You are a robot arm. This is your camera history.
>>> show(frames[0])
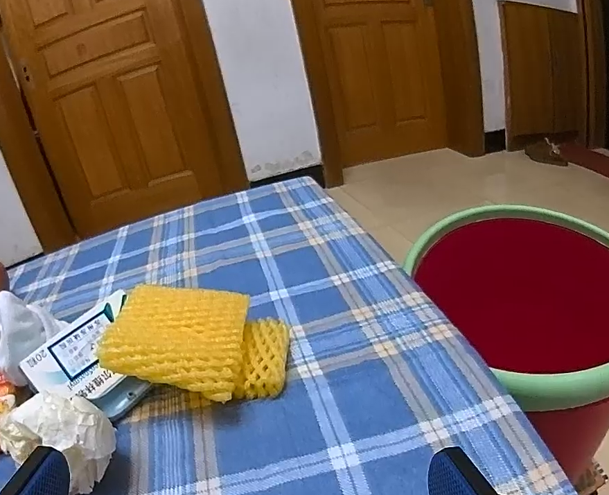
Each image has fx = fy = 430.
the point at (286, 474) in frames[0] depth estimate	0.18 m.
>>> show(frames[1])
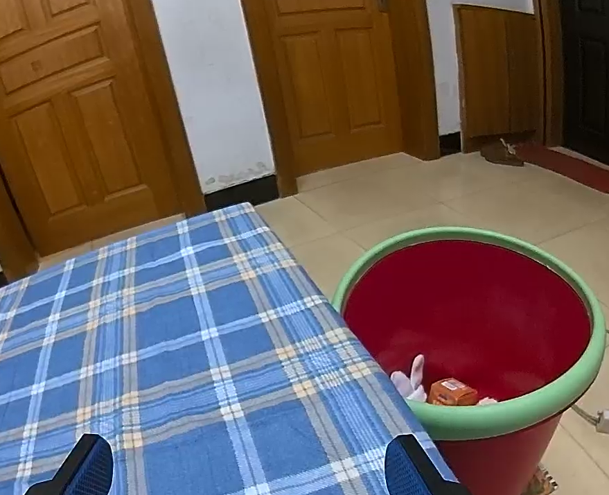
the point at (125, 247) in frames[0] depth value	0.45 m.
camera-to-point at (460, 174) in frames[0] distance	2.04 m.
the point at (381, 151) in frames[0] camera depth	2.30 m.
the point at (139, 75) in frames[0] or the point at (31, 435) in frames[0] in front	The point at (31, 435) in frames[0].
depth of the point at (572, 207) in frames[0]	1.60 m.
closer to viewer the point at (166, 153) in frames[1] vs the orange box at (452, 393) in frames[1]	The orange box at (452, 393) in frames[1].
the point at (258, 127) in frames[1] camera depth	1.88 m.
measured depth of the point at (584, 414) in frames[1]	0.77 m.
